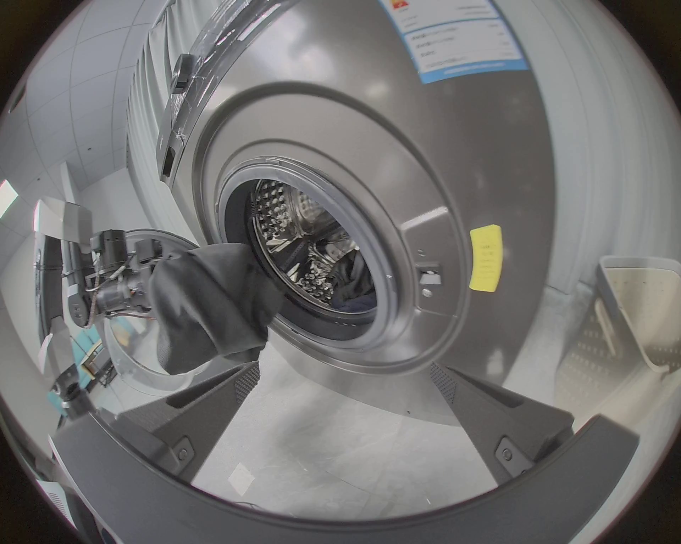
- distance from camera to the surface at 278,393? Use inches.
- 24.1 inches
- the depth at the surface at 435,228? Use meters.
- 0.128 meters
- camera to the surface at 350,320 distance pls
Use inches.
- 14.1 inches
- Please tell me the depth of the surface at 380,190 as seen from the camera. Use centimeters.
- 13.5 centimeters
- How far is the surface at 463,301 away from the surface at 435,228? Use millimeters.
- 72 millimeters
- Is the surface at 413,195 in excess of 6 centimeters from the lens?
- Yes
